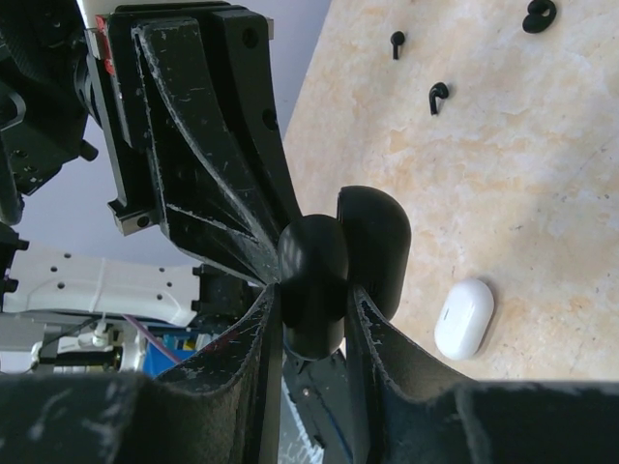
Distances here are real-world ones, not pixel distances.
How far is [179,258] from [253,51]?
2.471 ft

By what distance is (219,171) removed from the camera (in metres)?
0.163

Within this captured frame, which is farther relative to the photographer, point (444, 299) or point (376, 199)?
point (444, 299)

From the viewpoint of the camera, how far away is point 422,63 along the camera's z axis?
448 millimetres

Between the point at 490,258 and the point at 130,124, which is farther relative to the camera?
the point at 490,258

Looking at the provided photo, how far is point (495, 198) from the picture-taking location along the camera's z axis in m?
0.336

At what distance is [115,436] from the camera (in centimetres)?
3.4

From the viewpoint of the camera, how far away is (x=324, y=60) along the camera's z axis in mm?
669

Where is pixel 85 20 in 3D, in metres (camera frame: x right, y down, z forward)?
(-0.081, -0.077, 0.155)

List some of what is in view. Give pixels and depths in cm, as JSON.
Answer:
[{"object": "black charging case", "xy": [316, 259], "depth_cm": 12.5}]

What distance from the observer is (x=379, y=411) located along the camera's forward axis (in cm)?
6.7

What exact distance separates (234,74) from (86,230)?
2.362 feet

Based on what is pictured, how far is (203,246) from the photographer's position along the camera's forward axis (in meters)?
0.199

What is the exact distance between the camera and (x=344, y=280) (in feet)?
0.423

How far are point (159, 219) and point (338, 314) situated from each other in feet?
0.367

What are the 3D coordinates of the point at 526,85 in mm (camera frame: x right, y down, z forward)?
(175, -118, 326)

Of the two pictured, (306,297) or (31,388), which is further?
(306,297)

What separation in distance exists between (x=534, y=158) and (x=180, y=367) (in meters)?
0.314
